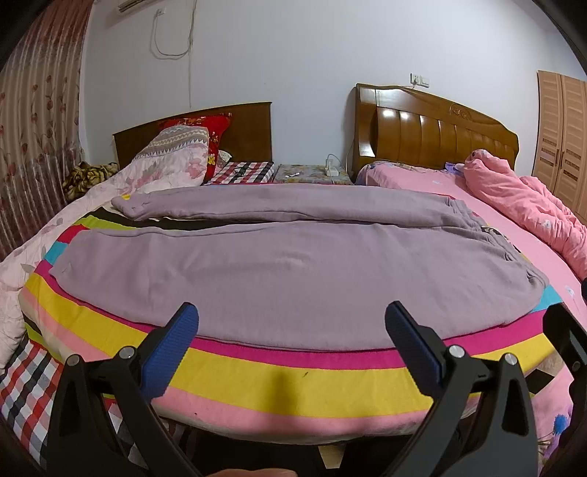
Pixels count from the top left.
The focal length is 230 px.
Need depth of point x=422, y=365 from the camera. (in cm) 6.9 centimetres
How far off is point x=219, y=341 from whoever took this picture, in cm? 20.7 centimetres
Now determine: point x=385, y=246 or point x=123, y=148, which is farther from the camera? point x=123, y=148
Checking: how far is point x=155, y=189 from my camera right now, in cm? 90.9 centimetres
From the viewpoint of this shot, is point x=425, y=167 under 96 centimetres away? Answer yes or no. no
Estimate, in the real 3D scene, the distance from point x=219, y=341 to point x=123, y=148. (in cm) 217.1 centimetres
